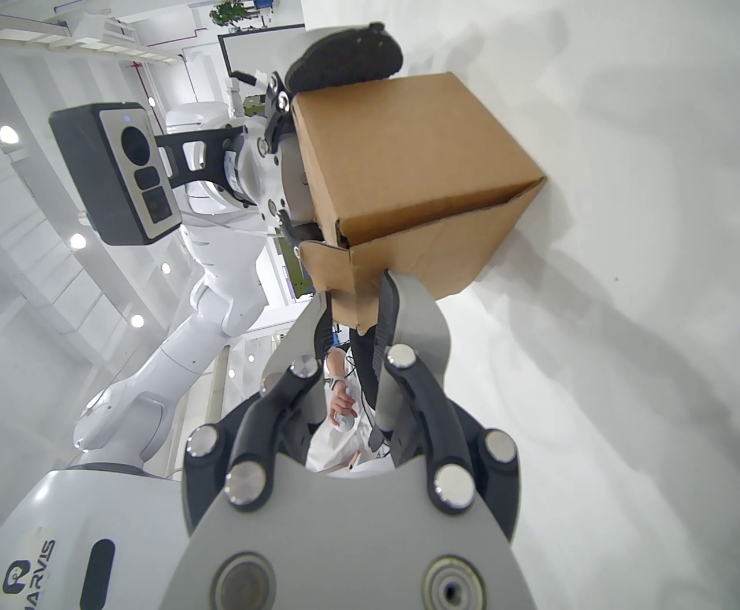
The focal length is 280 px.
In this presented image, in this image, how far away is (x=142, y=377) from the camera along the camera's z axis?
454 millimetres

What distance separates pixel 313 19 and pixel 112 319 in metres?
5.594

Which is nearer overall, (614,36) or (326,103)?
(614,36)

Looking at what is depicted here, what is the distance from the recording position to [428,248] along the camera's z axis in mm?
111

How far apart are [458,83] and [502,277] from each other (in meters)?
0.098

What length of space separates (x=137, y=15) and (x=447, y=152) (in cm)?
579.3

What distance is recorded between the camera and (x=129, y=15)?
3281 millimetres

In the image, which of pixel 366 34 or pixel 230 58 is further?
pixel 230 58

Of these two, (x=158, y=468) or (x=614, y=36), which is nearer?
(x=614, y=36)

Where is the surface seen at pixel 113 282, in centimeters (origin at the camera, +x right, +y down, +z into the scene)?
(-406.2, -9.4, 426.6)

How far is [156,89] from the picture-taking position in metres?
5.012

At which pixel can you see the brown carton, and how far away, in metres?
(404, 151), 0.107 metres

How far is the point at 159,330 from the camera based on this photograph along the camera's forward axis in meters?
5.041

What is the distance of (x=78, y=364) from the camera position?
12.079ft

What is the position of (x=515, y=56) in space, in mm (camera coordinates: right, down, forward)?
(58, -88, 98)

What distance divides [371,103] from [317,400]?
4.85 inches

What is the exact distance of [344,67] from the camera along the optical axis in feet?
0.390

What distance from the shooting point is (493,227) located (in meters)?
0.117
